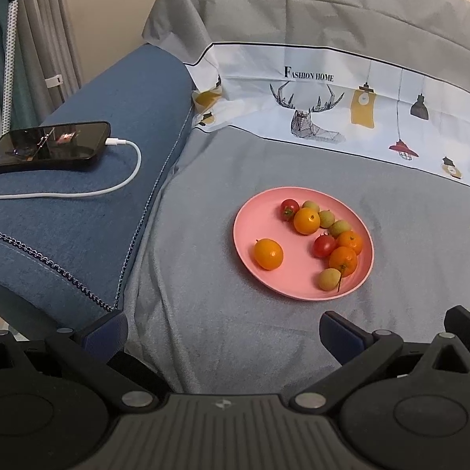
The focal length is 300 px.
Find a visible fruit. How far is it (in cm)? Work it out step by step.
Position in the image: (325, 239)
Opposite edges: (315, 257), (331, 236)
Apparent span = √((331 - 315)² + (257 - 236)²) = 26 px
True span ≈ 3.6 cm
Depth = focal length · true span / apparent span = 300 · 3.6 / 26 = 41.5 cm
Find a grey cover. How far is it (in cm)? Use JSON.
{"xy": [412, 231], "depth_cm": 43.1}
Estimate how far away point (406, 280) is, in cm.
36.9
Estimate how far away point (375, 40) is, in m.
0.515
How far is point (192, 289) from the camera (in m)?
0.360
